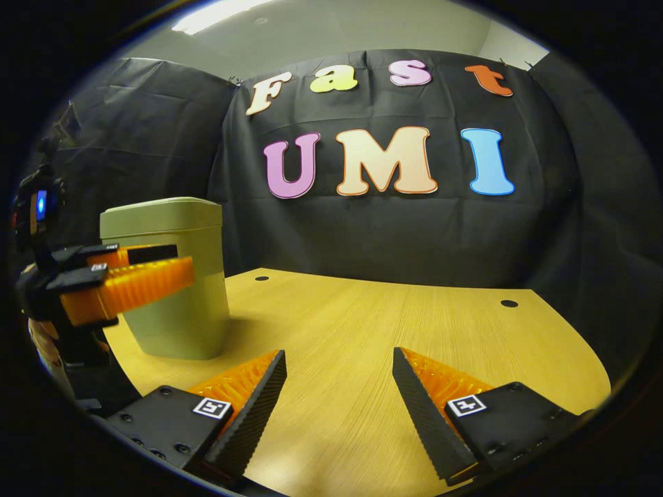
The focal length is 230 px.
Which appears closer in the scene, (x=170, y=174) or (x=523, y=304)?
(x=523, y=304)

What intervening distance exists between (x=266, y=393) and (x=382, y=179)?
755 mm

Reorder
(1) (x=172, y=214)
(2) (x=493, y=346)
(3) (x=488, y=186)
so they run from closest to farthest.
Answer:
(1) (x=172, y=214) < (2) (x=493, y=346) < (3) (x=488, y=186)

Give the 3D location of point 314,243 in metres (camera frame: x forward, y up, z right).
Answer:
(0.874, 0.024, -0.064)

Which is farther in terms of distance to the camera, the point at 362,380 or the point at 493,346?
the point at 493,346

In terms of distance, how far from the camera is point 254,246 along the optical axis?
1031 mm

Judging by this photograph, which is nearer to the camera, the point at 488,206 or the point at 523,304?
the point at 523,304

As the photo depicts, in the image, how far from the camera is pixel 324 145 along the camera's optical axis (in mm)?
810

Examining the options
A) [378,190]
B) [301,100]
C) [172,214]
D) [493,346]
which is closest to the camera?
[172,214]

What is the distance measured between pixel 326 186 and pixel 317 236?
0.711 ft

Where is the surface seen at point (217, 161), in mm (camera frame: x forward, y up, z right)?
(1131, 596, -663)

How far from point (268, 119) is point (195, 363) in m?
1.162

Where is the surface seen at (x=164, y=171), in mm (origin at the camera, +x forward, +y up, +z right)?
(848, 467, -832)

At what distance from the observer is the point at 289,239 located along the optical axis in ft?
3.040

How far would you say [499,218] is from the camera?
56.6 centimetres

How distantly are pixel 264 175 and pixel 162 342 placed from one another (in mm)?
886

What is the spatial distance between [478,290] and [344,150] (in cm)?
71.8

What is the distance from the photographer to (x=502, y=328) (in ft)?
1.149

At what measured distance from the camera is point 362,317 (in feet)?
1.561

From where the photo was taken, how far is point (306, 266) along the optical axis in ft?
2.980

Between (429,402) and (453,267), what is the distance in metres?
0.685

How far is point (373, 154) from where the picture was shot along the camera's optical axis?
72.8 cm

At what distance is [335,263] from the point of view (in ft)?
2.774
